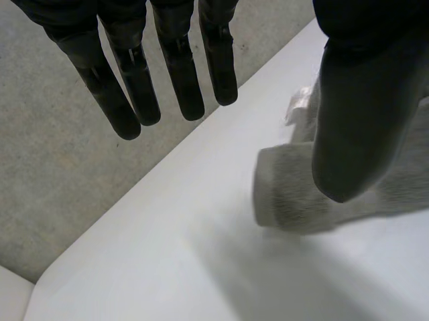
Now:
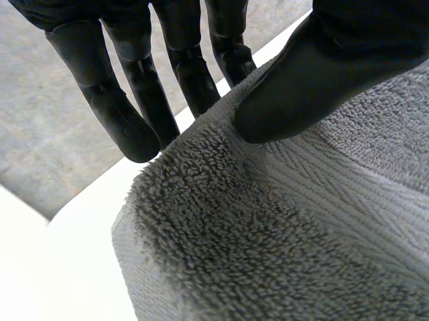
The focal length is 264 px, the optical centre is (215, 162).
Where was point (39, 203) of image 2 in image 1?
[23, 267]
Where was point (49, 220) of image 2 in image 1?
[33, 283]
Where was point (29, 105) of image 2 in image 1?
[9, 174]
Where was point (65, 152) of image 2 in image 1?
[47, 214]
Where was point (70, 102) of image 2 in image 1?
[49, 167]
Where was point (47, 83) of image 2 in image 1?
[25, 152]
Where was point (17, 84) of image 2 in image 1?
out of view
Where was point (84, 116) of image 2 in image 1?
[63, 178]
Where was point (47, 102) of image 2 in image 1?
[26, 170]
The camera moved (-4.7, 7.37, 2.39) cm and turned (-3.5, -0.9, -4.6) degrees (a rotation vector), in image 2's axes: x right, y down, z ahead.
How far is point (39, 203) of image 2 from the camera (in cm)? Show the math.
Same point in image 1: (23, 267)
Lens distortion: small
Corrected for the turn = (23, 267) rotated by (3.5, 0.9, 4.6) degrees = (26, 233)
Disparity in y = 233 - 203 = 30 px
Pixels from centre = 233 - 162 = 71 px
Depth = (focal length * move down - pixels from centre * move ahead) / disparity = (264 * 7.37 - 71 * 2.39) / 30 = (1945.68 - 169.69) / 30 = 1775.99 / 30 = 59.2 cm
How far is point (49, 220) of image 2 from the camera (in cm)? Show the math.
Same point in image 1: (33, 283)
Lens distortion: small
Corrected for the turn = (33, 283) rotated by (3.5, 0.9, 4.6) degrees = (35, 249)
Disparity in y = 249 - 220 = 29 px
Pixels from centre = 249 - 162 = 87 px
Depth = (focal length * move down - pixels from centre * move ahead) / disparity = (264 * 7.37 - 87 * 2.39) / 29 = (1945.68 - 207.93) / 29 = 1737.75 / 29 = 59.9 cm
